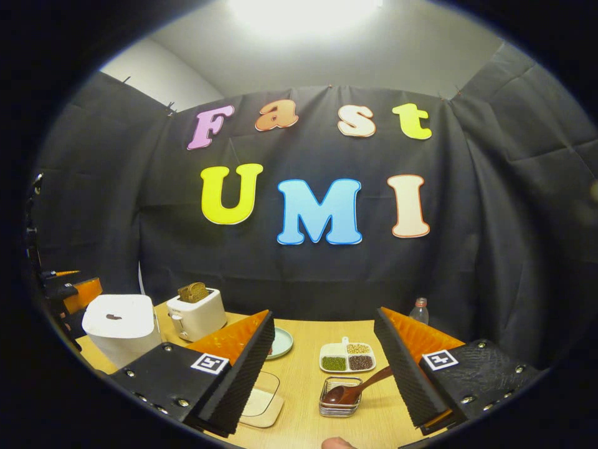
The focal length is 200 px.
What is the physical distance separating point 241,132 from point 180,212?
1.854 ft

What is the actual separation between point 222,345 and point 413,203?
0.88 meters

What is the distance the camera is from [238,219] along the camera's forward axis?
87.5cm

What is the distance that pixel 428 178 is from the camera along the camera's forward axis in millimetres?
756

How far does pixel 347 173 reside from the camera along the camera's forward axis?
2.725ft

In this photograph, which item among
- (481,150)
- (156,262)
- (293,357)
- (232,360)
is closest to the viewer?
(232,360)

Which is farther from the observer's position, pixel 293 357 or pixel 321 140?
pixel 321 140

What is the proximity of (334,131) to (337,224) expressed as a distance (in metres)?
0.53

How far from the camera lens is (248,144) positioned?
922 millimetres

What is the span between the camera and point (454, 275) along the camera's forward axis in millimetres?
628

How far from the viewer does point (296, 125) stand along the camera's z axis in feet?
2.99

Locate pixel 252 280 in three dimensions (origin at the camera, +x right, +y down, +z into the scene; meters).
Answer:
(-0.210, 0.277, 0.841)

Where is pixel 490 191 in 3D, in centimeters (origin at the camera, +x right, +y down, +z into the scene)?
(80.7, -16.9, 54.5)

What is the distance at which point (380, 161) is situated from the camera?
0.81 meters

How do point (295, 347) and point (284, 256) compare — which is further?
point (284, 256)

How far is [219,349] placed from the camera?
81 mm

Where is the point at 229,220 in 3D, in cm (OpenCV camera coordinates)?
(-32.0, -2.2, 88.0)

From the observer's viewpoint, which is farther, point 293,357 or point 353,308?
point 353,308

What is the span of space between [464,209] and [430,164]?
0.956 ft

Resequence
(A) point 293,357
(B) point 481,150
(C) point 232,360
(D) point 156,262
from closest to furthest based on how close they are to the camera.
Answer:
(C) point 232,360 < (A) point 293,357 < (B) point 481,150 < (D) point 156,262

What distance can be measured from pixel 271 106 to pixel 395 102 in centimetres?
72.1

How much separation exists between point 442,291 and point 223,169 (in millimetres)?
1199

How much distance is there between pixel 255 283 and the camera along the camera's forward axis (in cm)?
83.7
